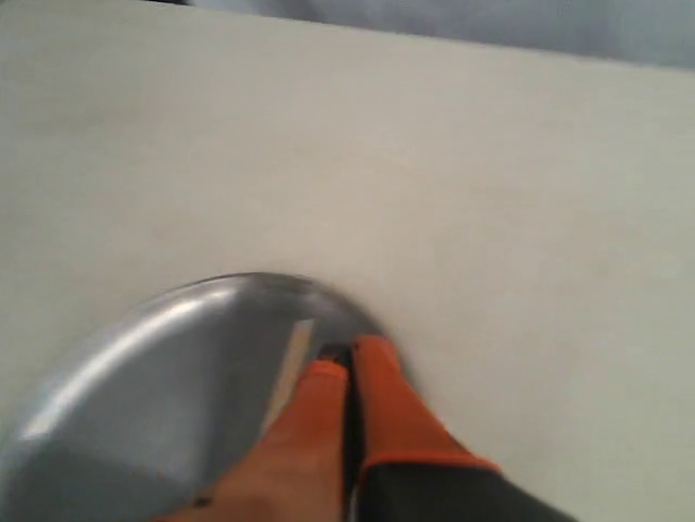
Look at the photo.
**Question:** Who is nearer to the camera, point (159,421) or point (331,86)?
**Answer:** Going with point (159,421).

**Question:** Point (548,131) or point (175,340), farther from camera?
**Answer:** The farther one is point (548,131).

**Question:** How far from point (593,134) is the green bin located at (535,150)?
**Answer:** I can't see the green bin here.

